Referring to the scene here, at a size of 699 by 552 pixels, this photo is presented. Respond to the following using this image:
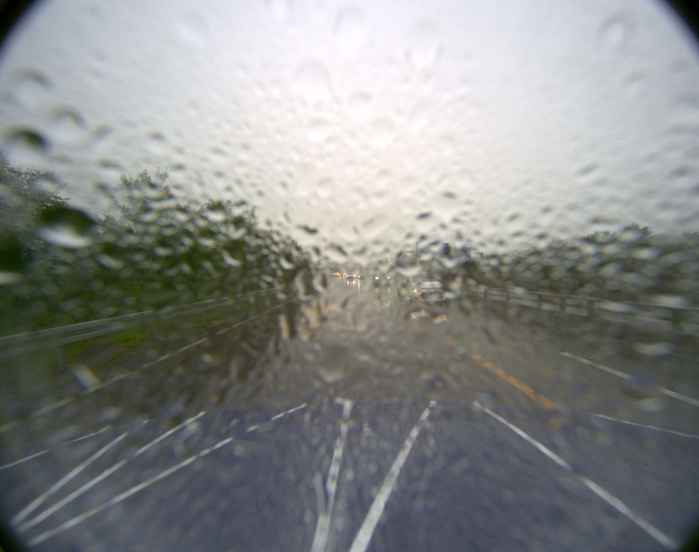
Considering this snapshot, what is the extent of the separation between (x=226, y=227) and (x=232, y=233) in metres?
0.75

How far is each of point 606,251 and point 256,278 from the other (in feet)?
161

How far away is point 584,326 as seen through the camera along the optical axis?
5686mm

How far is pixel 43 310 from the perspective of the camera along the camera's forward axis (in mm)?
7115

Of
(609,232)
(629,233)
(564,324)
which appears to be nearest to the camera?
(564,324)

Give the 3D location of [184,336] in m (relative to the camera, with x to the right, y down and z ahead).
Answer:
(-4.80, 1.67, 7.06)

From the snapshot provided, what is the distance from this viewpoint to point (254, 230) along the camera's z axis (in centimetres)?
1957

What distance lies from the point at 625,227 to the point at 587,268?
715cm

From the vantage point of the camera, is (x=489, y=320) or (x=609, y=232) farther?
(x=609, y=232)

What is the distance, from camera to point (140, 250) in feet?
34.2

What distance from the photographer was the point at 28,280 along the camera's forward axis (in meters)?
6.20

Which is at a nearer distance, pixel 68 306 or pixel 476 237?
pixel 68 306

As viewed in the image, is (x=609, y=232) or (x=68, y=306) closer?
(x=68, y=306)

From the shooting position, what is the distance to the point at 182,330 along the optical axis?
720cm

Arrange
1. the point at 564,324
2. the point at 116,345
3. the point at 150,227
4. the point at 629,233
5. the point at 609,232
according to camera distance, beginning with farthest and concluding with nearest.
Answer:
the point at 609,232, the point at 629,233, the point at 150,227, the point at 564,324, the point at 116,345

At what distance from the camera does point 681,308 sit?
9.42m

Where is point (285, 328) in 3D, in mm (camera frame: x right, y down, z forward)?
(-2077, 1592, 7809)

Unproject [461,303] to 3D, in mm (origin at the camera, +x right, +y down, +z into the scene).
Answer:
(5460, 1216, 12107)

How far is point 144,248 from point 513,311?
565 inches

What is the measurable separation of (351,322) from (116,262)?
30.2 ft

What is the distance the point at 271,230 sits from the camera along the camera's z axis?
27729mm

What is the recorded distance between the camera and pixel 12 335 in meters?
5.93

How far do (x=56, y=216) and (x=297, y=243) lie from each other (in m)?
32.2
